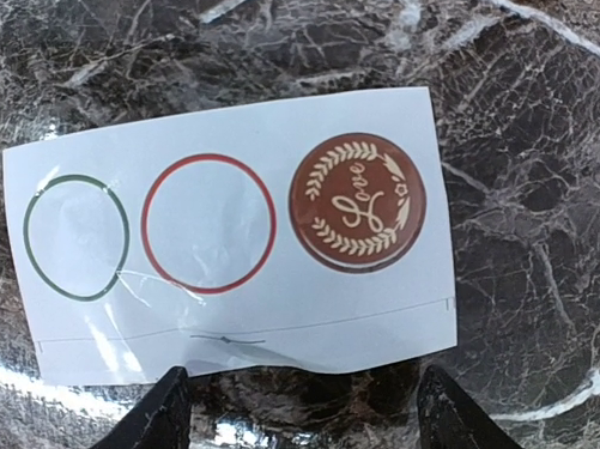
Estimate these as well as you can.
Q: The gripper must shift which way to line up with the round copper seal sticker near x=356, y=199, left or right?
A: Pretty sure it's right.
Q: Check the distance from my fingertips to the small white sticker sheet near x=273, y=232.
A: 1.6 in.
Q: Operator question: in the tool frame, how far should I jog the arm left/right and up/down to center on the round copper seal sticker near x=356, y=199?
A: Go 0.5 in right and 1.6 in up.
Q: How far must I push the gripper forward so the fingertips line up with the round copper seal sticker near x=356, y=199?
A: Around 0.9 in forward.
